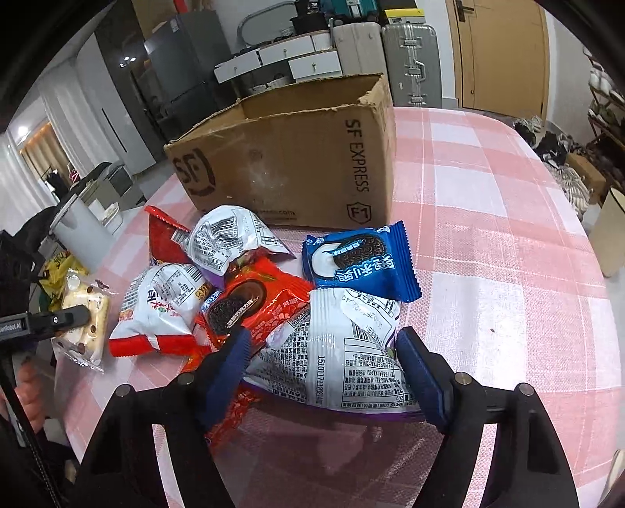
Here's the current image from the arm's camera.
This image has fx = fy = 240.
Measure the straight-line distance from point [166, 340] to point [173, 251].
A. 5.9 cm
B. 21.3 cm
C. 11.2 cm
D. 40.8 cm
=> C
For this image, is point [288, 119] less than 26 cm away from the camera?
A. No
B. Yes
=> B
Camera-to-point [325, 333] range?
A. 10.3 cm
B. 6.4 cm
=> A
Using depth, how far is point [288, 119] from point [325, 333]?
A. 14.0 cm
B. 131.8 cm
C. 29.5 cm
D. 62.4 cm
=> A
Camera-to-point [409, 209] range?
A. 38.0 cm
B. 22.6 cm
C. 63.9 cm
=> B
